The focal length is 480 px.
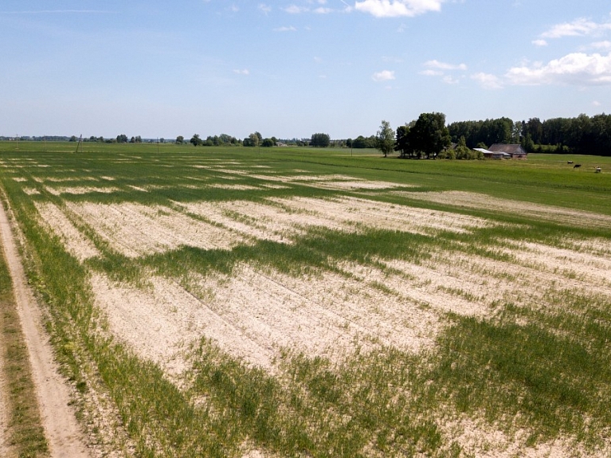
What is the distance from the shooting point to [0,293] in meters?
10.9

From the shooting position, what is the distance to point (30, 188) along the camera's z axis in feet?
100

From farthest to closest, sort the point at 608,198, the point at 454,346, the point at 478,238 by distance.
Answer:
the point at 608,198 > the point at 478,238 > the point at 454,346

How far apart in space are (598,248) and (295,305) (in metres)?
13.6

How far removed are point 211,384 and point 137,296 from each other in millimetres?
4695

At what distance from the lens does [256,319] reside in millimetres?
10085

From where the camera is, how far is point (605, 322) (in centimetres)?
1051

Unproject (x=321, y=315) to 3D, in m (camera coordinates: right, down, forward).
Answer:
(0.35, 1.89, 10.47)

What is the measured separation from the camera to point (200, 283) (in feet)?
40.4

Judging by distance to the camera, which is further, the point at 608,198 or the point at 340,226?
the point at 608,198

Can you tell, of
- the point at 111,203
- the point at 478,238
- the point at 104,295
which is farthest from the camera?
the point at 111,203

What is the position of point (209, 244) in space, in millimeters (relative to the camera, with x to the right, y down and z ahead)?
(-3345, 558, 16716)

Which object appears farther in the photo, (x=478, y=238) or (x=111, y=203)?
(x=111, y=203)

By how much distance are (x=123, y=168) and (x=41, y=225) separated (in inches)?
1354

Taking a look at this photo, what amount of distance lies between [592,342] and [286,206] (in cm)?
1870

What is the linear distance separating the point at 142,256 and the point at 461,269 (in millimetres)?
9816

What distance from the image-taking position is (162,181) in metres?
38.4

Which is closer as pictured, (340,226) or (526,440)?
(526,440)

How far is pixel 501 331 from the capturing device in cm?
971

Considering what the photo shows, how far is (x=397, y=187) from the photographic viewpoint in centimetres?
3919

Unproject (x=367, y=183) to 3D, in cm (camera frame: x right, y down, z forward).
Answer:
(548, -400, 4213)

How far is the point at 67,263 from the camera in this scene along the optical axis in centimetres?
1341

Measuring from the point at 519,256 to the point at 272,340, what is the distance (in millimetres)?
11036
